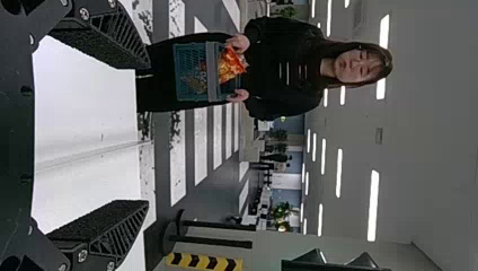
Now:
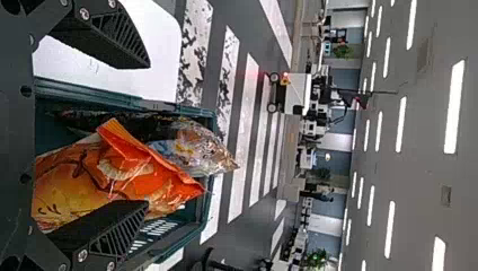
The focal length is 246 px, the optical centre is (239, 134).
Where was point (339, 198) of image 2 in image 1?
[297, 155]
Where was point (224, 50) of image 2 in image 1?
[170, 13]
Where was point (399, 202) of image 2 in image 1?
[345, 149]
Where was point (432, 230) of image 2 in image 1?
[369, 165]
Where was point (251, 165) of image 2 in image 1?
[211, 132]
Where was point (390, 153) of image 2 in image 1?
[336, 106]
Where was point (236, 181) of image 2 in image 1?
[198, 146]
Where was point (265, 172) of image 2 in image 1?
[225, 137]
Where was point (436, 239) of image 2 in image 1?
[373, 172]
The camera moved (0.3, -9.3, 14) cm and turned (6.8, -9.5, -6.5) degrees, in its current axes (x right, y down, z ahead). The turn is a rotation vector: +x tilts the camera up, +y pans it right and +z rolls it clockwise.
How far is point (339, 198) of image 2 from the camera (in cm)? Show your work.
In image 1: (297, 155)
Lens distortion: small
With the camera's turn undone = (297, 155) rotated by (-6.8, 9.5, 6.5) degrees = (339, 196)
Disparity in y = 196 - 198 = -2 px, too small to triangulate
Depth ≈ 1390.5 cm
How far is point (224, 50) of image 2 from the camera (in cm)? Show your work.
In image 1: (170, 13)
Lens distortion: small
With the camera's turn undone = (170, 13) rotated by (-6.8, 9.5, 6.5) degrees = (226, 46)
Disparity in y = 46 - 50 = -4 px, too small to triangulate
Depth ≈ 254.5 cm
